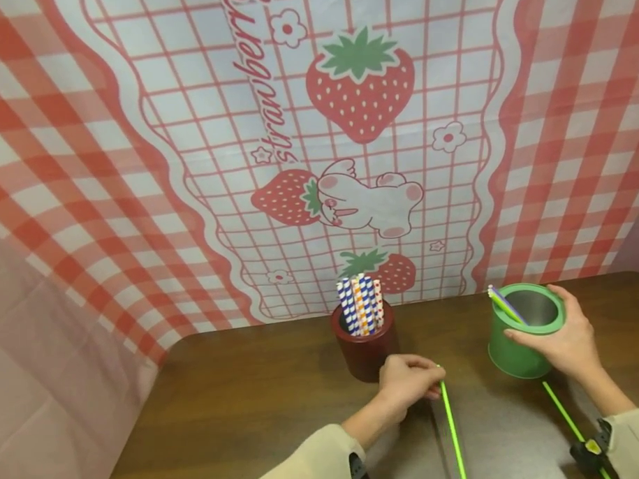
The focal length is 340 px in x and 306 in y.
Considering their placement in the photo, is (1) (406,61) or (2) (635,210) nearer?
(1) (406,61)

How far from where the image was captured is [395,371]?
46.3 cm

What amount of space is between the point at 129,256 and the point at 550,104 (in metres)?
0.686

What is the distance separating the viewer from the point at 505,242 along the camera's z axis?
57.7 centimetres

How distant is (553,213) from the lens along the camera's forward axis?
0.534 m

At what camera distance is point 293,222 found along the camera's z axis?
1.786ft

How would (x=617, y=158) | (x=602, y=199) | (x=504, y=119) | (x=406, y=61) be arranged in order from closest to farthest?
(x=406, y=61)
(x=504, y=119)
(x=617, y=158)
(x=602, y=199)

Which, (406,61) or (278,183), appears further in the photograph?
(278,183)

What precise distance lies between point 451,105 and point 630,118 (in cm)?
27.1

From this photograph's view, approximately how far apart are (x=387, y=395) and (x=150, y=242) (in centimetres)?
45.1

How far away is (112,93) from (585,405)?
0.768m

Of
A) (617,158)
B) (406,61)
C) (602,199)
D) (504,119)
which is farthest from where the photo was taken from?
(602,199)

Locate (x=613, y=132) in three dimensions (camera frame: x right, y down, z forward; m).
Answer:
(0.420, -0.170, 0.439)

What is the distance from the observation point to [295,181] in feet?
1.631

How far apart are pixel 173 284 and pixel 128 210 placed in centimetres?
19.1

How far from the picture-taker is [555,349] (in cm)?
41.7

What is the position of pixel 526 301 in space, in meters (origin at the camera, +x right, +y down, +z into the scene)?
(0.320, 0.106, 0.492)

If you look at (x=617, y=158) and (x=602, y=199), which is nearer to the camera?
(x=617, y=158)

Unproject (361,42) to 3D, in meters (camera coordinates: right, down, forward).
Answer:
(0.045, -0.231, 0.355)

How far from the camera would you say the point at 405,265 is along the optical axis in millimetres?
614

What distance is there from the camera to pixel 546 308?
18.72 inches

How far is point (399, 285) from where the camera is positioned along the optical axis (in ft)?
2.152

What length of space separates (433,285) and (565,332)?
0.260 metres
